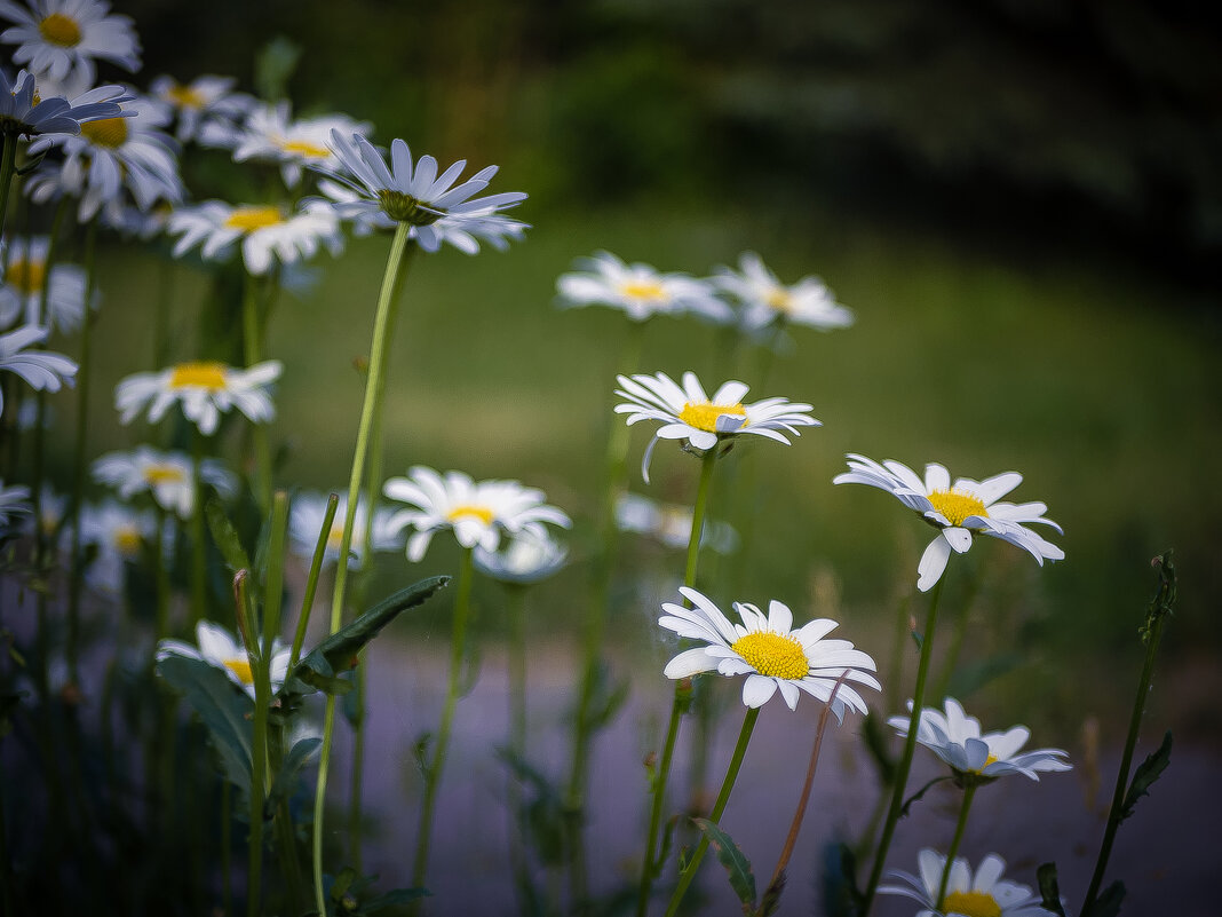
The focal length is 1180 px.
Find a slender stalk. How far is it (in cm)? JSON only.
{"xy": [446, 719], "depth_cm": 32.8}
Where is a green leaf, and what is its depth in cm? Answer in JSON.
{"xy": [215, 712], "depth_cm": 26.9}
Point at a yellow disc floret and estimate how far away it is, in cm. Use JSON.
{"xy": [774, 654], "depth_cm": 24.7}
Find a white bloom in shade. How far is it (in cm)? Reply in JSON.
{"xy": [957, 510], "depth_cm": 25.6}
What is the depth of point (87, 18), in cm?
32.5
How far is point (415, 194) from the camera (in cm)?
25.9
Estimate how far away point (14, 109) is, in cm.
25.1
